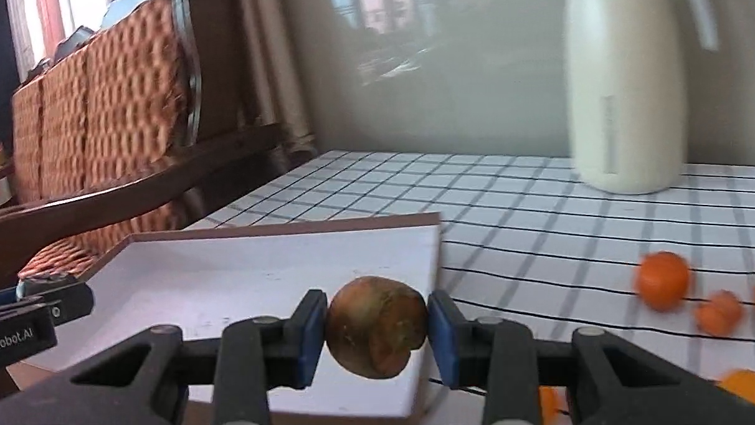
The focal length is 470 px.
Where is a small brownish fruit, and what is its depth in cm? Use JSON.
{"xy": [376, 317], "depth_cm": 11.9}
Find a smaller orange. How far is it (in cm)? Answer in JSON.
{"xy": [663, 278], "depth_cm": 25.4}
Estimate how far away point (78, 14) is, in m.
1.51
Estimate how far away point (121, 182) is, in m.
0.58
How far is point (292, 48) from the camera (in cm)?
79.8
